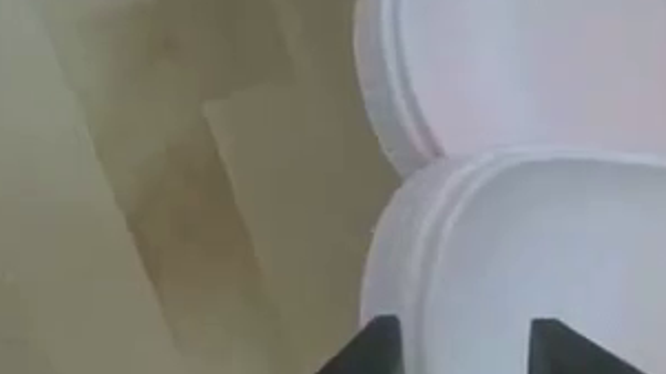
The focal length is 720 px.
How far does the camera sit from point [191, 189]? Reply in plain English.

0.320 m.

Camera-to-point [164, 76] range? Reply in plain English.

Approximately 0.318 m.

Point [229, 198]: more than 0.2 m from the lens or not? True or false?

True

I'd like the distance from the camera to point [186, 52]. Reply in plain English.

I'd estimate 0.321 m.

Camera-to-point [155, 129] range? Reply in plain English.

Estimated at 0.316 m.

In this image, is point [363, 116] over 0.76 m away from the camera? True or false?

False

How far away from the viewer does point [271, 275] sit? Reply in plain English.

Approximately 0.329 m.

